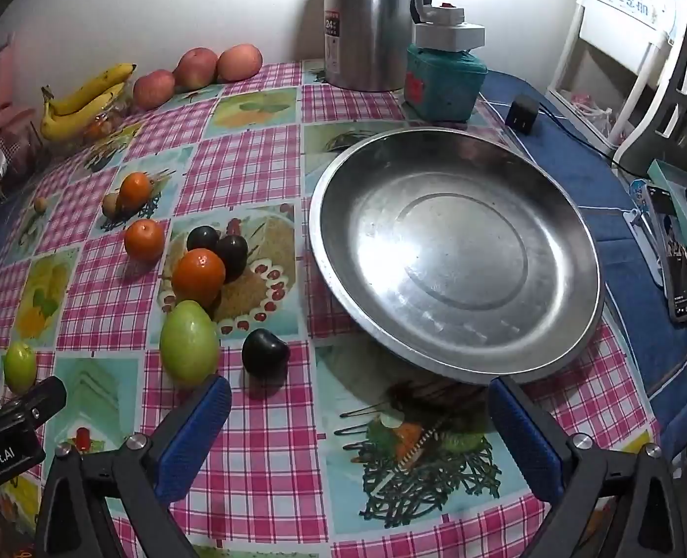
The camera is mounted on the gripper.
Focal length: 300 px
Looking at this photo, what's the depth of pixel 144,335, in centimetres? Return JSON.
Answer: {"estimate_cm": 18.7}
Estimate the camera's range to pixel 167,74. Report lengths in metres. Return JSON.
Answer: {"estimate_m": 0.354}
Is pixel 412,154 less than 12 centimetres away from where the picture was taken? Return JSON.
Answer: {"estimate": false}
